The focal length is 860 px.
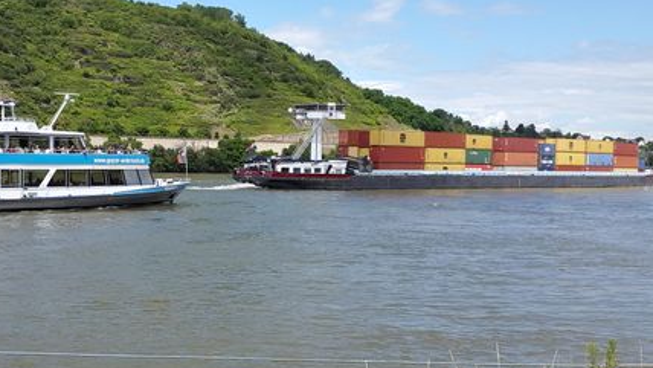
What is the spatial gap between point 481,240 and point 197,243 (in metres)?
11.7

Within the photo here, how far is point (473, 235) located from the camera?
122ft

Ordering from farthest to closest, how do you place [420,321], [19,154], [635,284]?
[19,154], [635,284], [420,321]

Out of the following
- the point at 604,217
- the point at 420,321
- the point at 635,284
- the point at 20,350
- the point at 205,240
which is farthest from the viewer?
the point at 604,217

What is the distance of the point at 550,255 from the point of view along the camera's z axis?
30602mm

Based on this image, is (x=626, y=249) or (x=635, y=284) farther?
(x=626, y=249)

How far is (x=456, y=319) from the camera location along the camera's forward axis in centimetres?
1813

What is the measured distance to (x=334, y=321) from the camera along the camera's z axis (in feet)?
57.3

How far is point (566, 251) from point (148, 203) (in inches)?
881

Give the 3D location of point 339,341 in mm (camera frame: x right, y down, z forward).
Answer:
(224, 2831, 15687)

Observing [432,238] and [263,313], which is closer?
[263,313]

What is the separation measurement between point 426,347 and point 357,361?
1887 millimetres

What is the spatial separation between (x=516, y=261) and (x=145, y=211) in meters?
21.6

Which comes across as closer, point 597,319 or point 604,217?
point 597,319

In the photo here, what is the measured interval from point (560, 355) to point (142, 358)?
710 cm

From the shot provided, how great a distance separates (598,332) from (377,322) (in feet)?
14.0

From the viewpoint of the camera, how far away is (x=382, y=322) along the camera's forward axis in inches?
685

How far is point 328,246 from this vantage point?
31213 mm

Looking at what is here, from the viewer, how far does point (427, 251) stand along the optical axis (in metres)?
30.7

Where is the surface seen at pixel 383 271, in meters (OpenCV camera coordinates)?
(1.62, 2.49, 25.00)

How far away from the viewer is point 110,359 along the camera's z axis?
1369 cm

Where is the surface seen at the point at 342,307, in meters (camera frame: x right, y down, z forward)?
(0.34, 2.69, 18.97)

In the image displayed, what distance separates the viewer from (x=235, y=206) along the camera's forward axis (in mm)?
49466
